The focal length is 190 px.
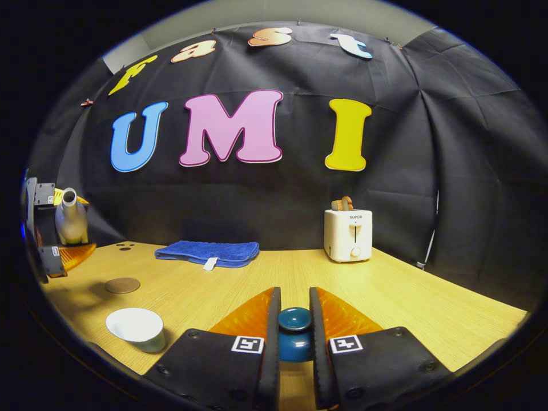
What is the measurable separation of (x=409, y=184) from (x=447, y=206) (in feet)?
0.55

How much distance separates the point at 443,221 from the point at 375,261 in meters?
0.27

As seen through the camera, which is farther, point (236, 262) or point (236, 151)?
point (236, 151)

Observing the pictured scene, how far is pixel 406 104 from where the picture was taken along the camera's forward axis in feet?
1.54

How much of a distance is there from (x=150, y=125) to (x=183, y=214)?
0.43 meters

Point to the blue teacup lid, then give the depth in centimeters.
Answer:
(294, 331), 8.3 centimeters

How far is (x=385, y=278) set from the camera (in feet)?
1.06

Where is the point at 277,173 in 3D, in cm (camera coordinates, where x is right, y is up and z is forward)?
(1.0, 12.7, 62.8)

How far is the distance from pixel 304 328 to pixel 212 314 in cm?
22.9

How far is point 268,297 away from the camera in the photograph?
0.401 ft

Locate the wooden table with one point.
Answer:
(396, 297)

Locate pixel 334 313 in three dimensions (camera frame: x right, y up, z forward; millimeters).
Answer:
(35, -75, 89)

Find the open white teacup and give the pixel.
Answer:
(136, 328)

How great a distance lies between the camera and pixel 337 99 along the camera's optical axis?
52.9 centimetres

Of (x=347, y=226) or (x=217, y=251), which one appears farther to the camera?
(x=217, y=251)

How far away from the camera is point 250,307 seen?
10.5cm

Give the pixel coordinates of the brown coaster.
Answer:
[122,285]

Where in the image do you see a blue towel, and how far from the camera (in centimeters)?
[208, 252], 58.5 centimeters

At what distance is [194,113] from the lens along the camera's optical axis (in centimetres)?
55.7

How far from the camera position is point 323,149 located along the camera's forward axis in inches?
23.61

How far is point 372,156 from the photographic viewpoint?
1.877 ft

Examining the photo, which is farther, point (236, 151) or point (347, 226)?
point (236, 151)
